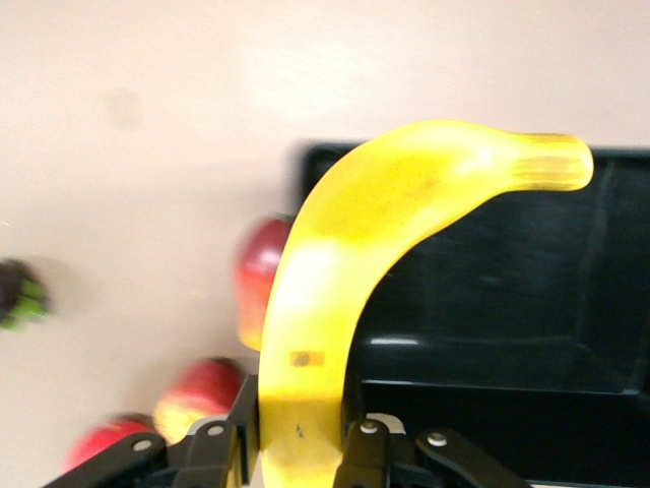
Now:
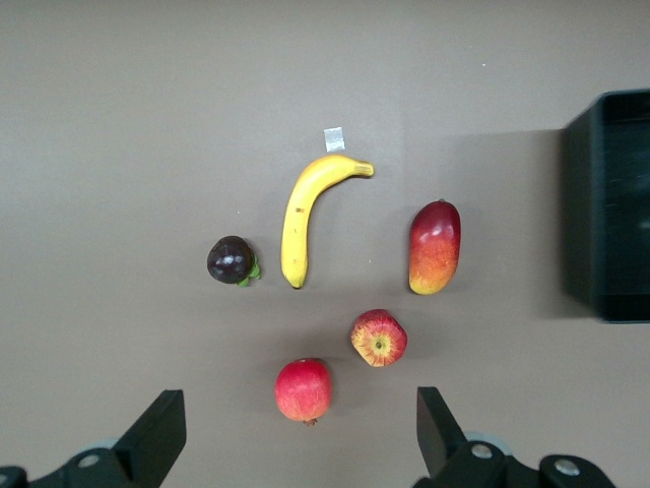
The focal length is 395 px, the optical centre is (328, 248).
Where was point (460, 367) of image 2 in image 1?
hidden
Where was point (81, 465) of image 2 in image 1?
on the gripper
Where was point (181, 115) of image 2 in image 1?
out of view
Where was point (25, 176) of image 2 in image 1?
out of view
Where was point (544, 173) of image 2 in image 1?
hidden
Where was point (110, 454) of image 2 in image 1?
on the gripper
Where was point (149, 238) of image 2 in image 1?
out of view
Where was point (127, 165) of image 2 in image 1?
out of view
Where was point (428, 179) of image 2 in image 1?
[272, 174]
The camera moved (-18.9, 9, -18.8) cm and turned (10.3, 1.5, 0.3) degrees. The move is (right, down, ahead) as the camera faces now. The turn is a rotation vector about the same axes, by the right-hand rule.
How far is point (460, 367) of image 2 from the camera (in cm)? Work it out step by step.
Same point in image 1: hidden, so can't triangulate
Depth ≈ 55.2 cm
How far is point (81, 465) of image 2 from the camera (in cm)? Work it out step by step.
Same point in image 1: it moves with the camera, so can't triangulate
Depth ≈ 10.1 cm
